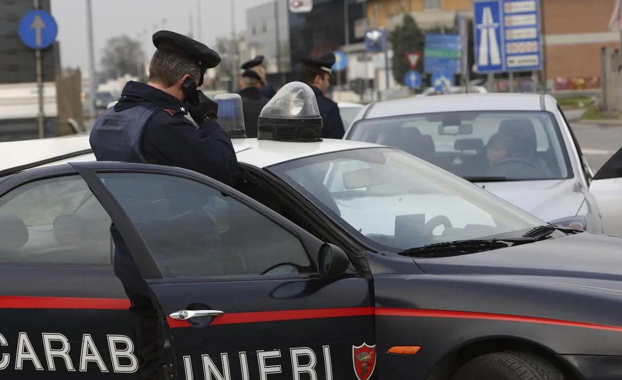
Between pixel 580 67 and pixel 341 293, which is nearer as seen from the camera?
pixel 341 293

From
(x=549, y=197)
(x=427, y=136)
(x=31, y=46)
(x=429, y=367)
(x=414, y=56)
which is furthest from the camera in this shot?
(x=414, y=56)

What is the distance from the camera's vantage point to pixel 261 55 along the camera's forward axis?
11184 millimetres

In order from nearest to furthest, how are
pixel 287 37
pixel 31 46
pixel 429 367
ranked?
1. pixel 429 367
2. pixel 31 46
3. pixel 287 37

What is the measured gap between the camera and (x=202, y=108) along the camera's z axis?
3998 millimetres

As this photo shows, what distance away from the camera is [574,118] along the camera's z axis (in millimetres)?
36200

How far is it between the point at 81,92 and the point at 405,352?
31.6 metres

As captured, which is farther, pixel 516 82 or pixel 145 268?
pixel 516 82

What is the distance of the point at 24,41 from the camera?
12715 mm

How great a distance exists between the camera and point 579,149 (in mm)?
7039

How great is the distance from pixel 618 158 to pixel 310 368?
413 centimetres

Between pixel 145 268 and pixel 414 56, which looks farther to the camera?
pixel 414 56

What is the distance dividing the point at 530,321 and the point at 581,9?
264 ft

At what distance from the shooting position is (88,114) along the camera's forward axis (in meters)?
63.4

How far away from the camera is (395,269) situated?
3454 mm

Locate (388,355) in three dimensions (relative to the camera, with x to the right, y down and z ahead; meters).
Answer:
(0.26, 0.55, 3.36)

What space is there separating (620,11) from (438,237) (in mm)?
26101

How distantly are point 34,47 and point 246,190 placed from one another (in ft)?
31.2

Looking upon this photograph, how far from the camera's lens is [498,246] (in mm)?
3762

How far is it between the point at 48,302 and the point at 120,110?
89 centimetres

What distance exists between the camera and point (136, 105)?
12.9 ft

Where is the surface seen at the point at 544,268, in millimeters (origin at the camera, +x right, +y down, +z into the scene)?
(803, 272, 3459)

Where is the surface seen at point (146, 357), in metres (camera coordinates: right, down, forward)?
(-0.55, 0.56, 3.38)
